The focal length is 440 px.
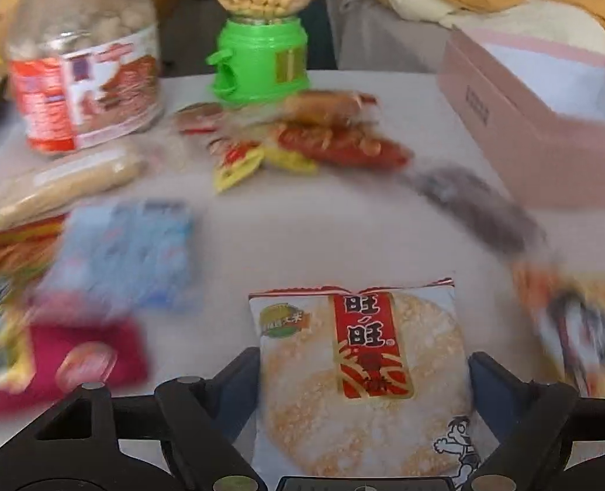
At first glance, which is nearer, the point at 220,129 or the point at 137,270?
the point at 137,270

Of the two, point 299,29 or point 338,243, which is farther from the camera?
point 299,29

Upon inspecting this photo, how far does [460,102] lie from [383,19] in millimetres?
810

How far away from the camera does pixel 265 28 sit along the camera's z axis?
320 millimetres

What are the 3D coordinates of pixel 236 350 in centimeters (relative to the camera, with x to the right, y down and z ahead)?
(-2.7, 4.2, 17.4)

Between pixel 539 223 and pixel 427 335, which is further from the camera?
pixel 539 223

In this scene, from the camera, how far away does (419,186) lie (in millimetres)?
263

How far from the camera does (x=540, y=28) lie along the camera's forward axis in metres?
0.69

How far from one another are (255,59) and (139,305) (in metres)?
0.23

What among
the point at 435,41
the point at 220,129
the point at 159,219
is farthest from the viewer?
the point at 435,41

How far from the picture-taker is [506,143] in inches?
10.37

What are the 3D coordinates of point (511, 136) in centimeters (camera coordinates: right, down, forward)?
(13.4, -7.2, 25.7)

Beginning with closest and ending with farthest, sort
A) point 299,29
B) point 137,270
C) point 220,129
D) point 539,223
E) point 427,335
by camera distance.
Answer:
point 427,335 < point 137,270 < point 539,223 < point 220,129 < point 299,29

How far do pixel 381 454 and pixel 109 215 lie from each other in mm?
171

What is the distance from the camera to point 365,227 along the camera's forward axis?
0.764ft

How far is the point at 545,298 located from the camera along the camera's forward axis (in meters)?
0.16

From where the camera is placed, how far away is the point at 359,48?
1.17m

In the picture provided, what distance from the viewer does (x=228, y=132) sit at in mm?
269

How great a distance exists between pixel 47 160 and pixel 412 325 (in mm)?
286

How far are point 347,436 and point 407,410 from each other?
1.9 cm

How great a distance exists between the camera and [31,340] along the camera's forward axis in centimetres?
15.2

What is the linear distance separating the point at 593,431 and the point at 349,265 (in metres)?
0.15

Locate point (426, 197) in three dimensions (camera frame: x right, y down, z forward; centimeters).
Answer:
(7.4, -2.9, 25.5)
